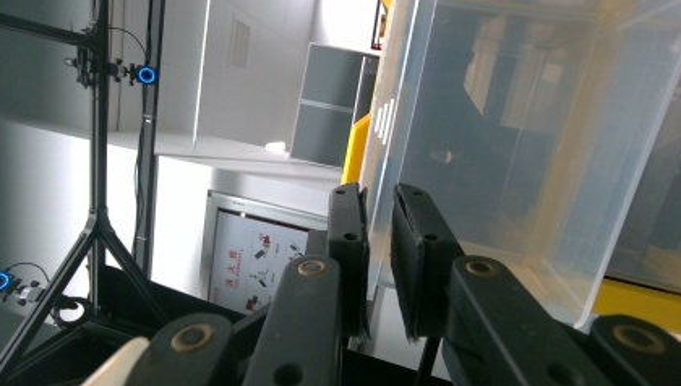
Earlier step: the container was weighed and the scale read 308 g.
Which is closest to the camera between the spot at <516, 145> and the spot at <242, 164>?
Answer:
From the camera's viewpoint, the closer of the spot at <516, 145> and the spot at <242, 164> is the spot at <516, 145>.
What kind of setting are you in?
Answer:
I am indoors, in a room with pale walls and black metal stands.
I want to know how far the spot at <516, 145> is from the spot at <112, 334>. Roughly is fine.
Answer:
As the crow flies, the spot at <516, 145> to the spot at <112, 334> is 1.6 metres.
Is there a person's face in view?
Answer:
No, there isn't.
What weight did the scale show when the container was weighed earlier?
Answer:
The scale showed 308 g.
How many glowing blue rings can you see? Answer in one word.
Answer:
Two
